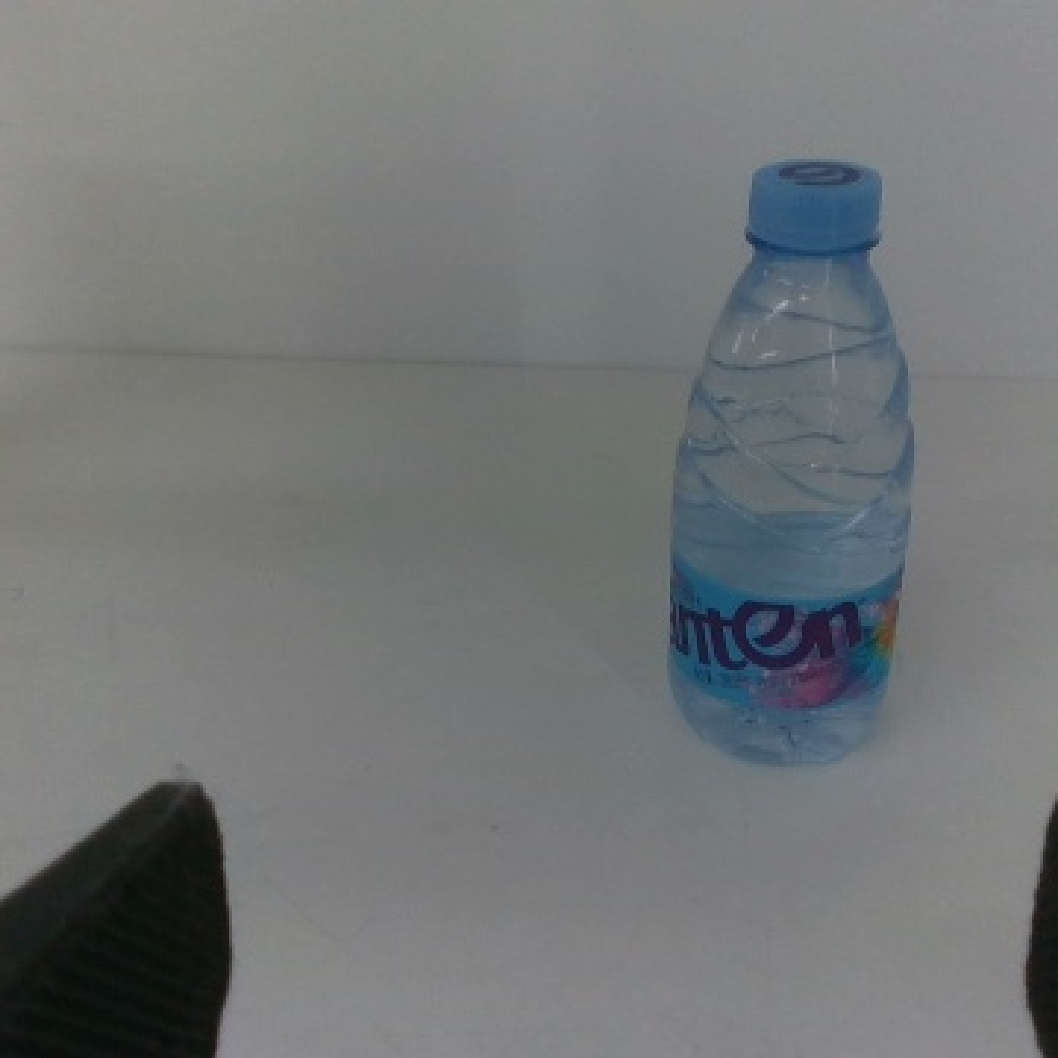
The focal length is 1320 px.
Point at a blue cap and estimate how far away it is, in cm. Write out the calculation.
Pixel: (812, 195)
Opposite edges: (750, 205), (877, 205)
Apparent span = 877 - 750 = 127 px
True span ~ 2.9 cm
Distance from the camera = focal length * true span / apparent span = 1320 * 2.9 / 127 = 30.1 cm
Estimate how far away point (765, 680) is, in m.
0.36
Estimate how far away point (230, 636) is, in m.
0.44
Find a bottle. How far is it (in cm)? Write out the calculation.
Pixel: (792, 474)
Opposite edges: (778, 763), (809, 161)
Apparent span = sqrt((809 - 778)**2 + (763 - 161)**2) = 603 px
True span ~ 16.5 cm
Distance from the camera = focal length * true span / apparent span = 1320 * 16.5 / 603 = 36.1 cm
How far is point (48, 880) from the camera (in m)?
0.10
